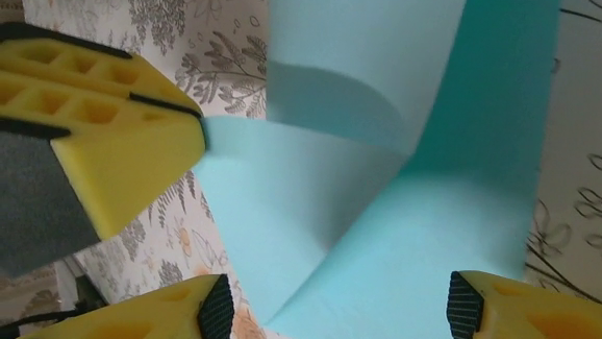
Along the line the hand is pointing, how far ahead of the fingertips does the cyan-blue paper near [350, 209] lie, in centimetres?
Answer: 3.8 cm in the pointing direction.
